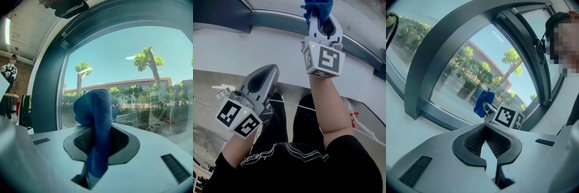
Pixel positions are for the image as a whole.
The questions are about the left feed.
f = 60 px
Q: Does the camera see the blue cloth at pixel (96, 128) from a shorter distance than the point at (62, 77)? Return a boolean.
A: True
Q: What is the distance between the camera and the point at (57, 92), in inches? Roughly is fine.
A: 10 in
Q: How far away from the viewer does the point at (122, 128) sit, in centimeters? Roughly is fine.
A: 7 cm
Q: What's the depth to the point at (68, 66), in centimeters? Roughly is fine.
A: 30 cm
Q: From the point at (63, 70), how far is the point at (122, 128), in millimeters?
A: 368 mm
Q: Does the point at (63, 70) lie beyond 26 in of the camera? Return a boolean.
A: False
